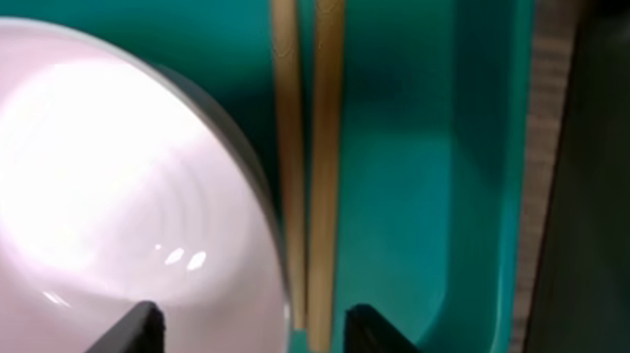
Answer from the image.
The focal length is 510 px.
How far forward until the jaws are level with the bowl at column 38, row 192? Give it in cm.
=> 6.7 centimetres
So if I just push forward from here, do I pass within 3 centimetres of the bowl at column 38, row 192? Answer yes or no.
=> no
